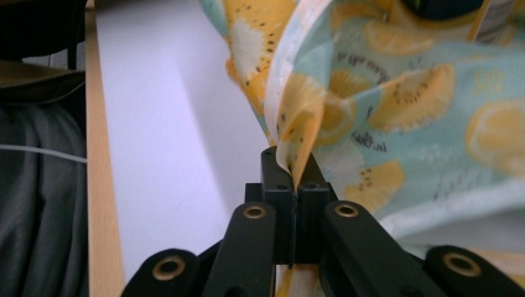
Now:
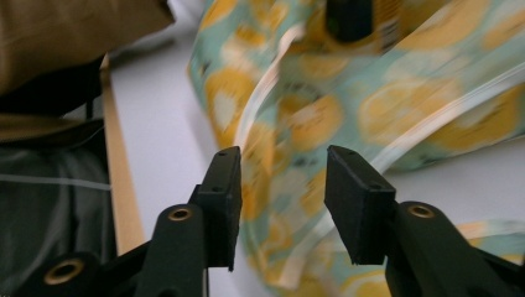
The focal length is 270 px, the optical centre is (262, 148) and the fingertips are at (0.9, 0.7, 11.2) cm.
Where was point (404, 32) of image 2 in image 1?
[512, 17]
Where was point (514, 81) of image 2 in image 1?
out of view
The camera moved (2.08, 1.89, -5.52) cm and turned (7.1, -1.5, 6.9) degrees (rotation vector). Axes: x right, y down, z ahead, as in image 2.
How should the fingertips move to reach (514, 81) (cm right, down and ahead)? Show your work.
Same point in image 1: out of view, so can't triangulate
Estimated depth ≈ 13.3 cm
Right of the camera = (x - centre x) * depth / focal length = (514 - 262) * 13.3 / 270 = 12.4 cm
Down from the camera = (y - centre y) * depth / focal length = (81 - 148) * 13.3 / 270 = -3.3 cm
Offset = (right, down, depth) - fingertips = (12.4, -3.3, 13.3) - (0.9, 0.7, 11.2) = (11.5, -4.0, 2.1) cm
Between the fingers? no
